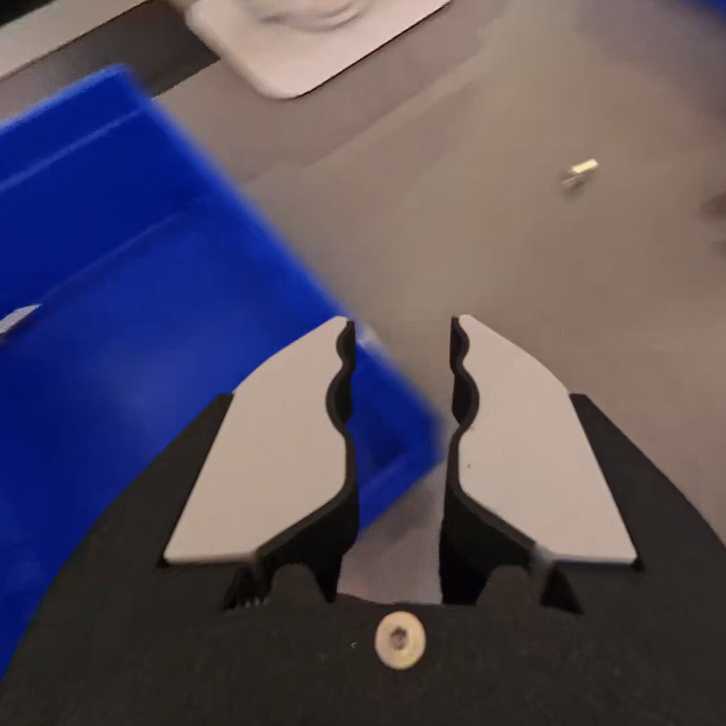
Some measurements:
1. Give the depth of point (587, 376) relative to the camera. Measure in centimetres.
27.2
2. Give the depth of the blue bin at (100, 285) relative to the camera. Measure in centimetres.
33.5
3. Give the depth of point (618, 178) relative to the camera. Measure in centimetres.
31.4
4. Give the depth of point (597, 45) relative to the camera. Measure in centimetres.
35.9
5. Give the depth of point (476, 483) relative to the camera. Measure in centimetres.
7.2
6. Give the depth of point (221, 48) relative to the camera. Measure in centimetres.
39.6
